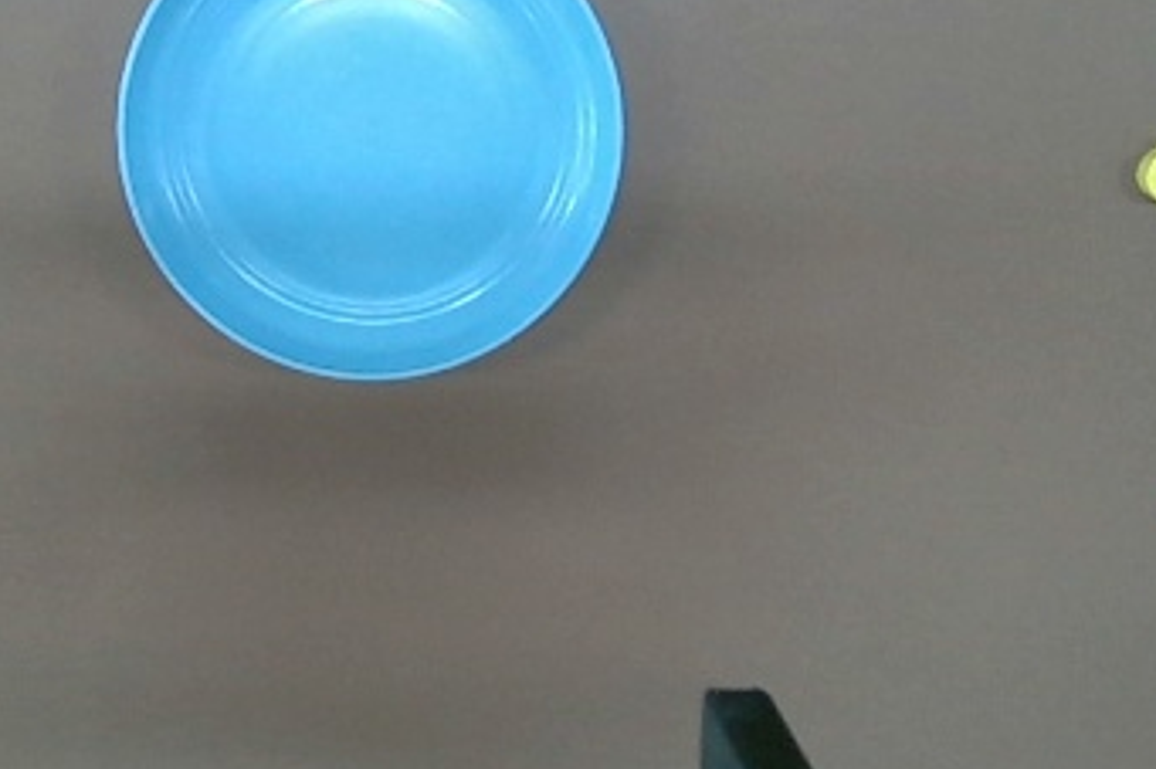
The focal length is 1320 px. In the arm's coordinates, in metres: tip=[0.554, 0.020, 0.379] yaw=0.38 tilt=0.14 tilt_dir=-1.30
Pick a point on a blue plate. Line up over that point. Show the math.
Blue plate: at (371, 103)
Where the gripper would land: (388, 161)
Gap right in the image: about -0.007 m
Gap up in the image: about 0.023 m
Image right, in the arm's axes = (cos(yaw), sin(yaw)) = (cos(0.38), sin(0.38)) = (0.929, 0.371)
Image up, in the arm's axes = (-sin(yaw), cos(yaw)) = (-0.371, 0.929)
Move = gap right * image right + gap up * image up = -0.007 * (0.929, 0.371) + 0.023 * (-0.371, 0.929) = (-0.015, 0.019) m
Target = tip + move = (0.554, 0.020) + (-0.015, 0.019) = (0.539, 0.039) m
Length of the move = sqrt((-0.015)^2 + 0.019^2) = 0.024 m
Lined up to begin with (within 0.02 m)? 0.024 >= 0.02, so no
